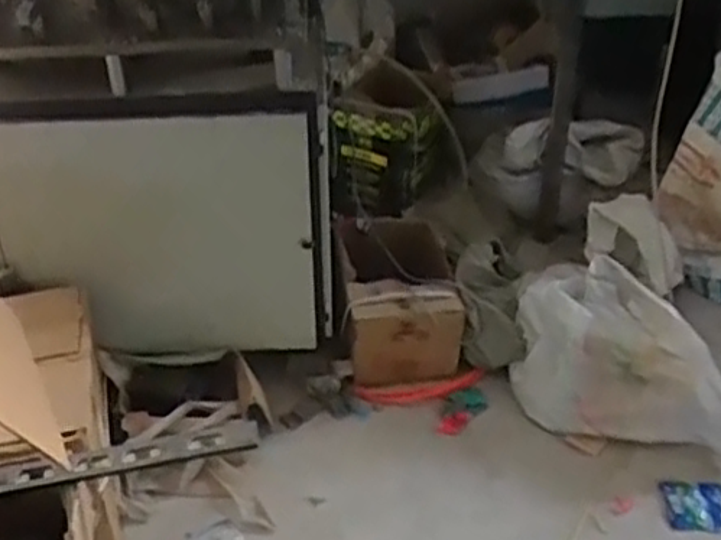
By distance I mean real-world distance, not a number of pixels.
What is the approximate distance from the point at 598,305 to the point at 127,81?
3.401ft

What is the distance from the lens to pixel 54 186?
5.505 feet

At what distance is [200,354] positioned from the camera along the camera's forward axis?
1.900 m

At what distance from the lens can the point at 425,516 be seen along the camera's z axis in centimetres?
179.6

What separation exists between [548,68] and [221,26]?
3.978ft

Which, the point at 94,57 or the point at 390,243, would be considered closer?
the point at 94,57

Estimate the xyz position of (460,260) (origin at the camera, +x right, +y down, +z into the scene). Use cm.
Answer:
(22.9, -2.2, 205.0)

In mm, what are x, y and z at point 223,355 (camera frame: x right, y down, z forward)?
(-296, 185, 1900)

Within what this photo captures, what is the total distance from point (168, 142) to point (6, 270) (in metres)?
0.467

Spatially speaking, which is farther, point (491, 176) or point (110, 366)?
point (491, 176)

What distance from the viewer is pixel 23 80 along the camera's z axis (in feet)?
5.463

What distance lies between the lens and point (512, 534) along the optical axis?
1744 millimetres

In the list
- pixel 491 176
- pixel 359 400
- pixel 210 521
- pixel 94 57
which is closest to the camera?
pixel 94 57

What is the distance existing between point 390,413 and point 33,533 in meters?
0.843

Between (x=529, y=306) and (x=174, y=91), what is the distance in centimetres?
88.6

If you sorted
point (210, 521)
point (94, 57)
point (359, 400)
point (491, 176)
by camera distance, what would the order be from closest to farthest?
point (94, 57) < point (210, 521) < point (359, 400) < point (491, 176)

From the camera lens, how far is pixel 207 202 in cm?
170.2

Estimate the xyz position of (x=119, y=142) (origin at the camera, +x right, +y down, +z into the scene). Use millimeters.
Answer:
(-440, -233, 1600)

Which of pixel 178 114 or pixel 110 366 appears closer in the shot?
pixel 178 114

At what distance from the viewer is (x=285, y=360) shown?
2.007m

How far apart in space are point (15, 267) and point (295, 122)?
666 mm

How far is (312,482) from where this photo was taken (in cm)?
183.9

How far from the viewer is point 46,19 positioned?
4.986ft
